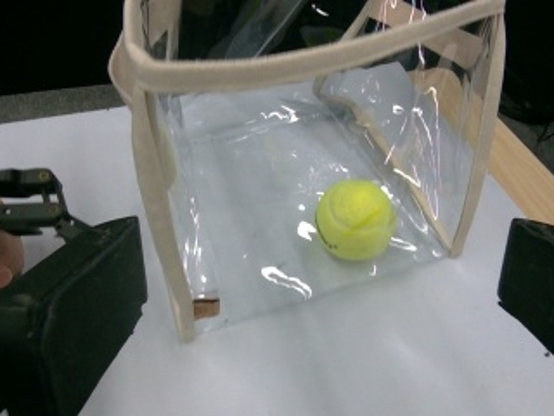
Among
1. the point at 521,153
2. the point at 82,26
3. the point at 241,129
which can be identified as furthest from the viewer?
the point at 82,26

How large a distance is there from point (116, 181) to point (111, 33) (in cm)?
92.1

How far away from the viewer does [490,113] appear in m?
0.253

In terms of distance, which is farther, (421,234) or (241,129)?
(241,129)

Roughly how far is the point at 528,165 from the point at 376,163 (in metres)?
0.199

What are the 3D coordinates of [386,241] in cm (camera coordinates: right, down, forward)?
(8.7, 2.7, 29.4)

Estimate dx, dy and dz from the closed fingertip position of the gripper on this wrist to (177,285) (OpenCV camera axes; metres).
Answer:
(-0.068, 0.037, 0.100)

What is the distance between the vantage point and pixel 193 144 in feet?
1.297

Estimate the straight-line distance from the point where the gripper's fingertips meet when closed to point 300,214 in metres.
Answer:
0.242

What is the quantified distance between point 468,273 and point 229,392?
0.225 m

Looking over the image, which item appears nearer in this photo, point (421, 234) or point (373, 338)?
point (373, 338)

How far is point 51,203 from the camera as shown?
8.77 inches

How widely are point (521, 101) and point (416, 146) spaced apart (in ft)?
4.343

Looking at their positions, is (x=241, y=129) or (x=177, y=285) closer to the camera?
(x=177, y=285)

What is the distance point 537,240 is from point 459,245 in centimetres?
27.0

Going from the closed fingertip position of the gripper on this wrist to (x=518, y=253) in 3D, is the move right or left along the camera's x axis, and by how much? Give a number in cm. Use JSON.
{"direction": "right", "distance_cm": 4.2}

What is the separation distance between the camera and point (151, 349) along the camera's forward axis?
0.912 feet

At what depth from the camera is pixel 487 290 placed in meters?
0.319

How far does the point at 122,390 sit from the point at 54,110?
133.8cm

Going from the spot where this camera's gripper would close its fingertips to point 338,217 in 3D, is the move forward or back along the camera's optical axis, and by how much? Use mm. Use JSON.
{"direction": "forward", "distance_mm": 173}

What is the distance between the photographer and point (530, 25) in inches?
46.95

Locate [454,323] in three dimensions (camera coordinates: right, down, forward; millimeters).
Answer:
(145, 94, 301)

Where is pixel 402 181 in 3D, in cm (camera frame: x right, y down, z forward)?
(13.0, -2.8, 38.5)

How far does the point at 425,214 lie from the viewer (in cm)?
36.0

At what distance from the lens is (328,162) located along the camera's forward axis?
0.393 m

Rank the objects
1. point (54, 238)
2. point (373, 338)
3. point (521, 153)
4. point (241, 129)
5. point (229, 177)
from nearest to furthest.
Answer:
point (373, 338) < point (54, 238) < point (229, 177) < point (241, 129) < point (521, 153)

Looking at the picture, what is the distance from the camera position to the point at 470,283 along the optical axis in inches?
12.70
